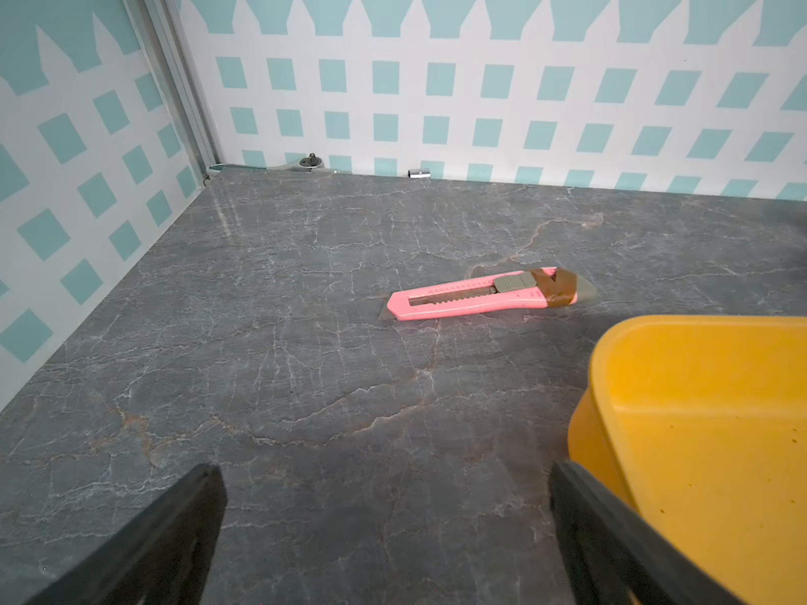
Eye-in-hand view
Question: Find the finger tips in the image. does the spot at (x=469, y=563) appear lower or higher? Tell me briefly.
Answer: In the image, the spot at (x=469, y=563) appears lower than the finger tips.

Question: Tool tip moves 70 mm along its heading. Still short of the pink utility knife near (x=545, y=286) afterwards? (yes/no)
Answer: yes

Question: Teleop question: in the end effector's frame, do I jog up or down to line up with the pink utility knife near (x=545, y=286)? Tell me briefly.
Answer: Go down.

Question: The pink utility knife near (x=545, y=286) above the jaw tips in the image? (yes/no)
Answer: Yes.

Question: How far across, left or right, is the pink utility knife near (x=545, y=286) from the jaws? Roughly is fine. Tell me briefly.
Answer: That's 127 mm to the right.

